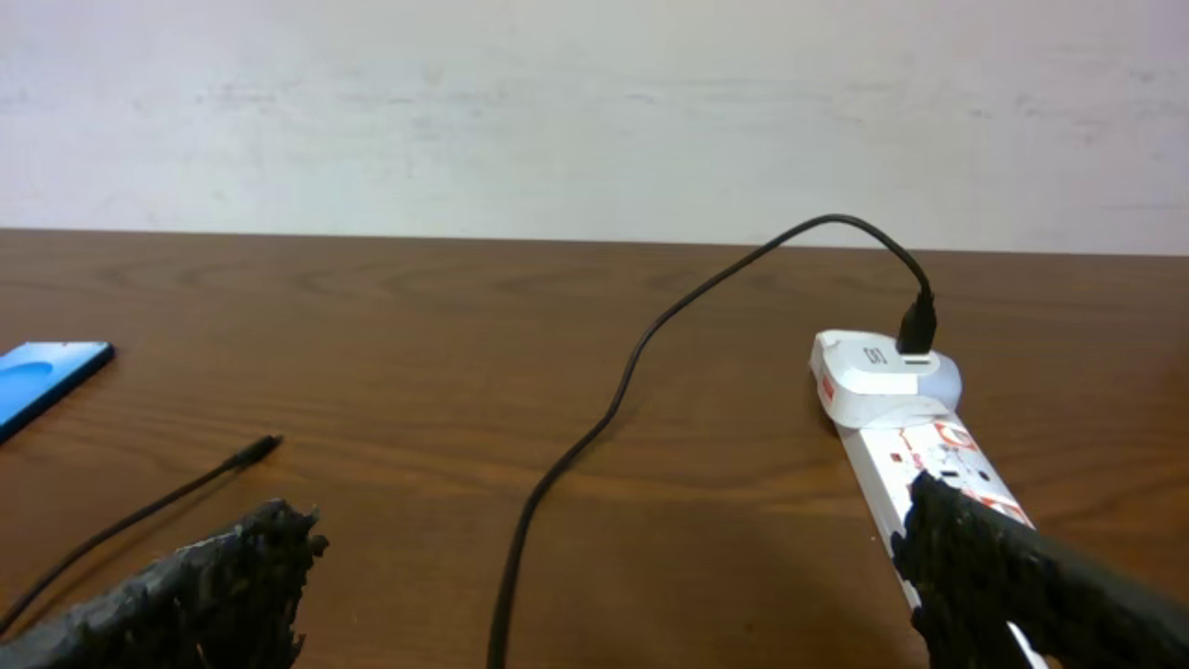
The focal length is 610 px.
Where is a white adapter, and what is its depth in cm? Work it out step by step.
Position in the image: (885, 389)
Opposite edges: (886, 337), (886, 426)
Size in the image = 426 - 337 = 89 px
Actual size ≈ 5.0 cm
Depth = focal length × actual size / size in the image = 610 × 5.0 / 89 = 34.3 cm
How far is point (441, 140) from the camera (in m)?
0.583
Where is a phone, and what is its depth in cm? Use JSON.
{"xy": [47, 368], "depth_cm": 42.3}
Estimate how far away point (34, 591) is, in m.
0.276
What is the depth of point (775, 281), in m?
0.532
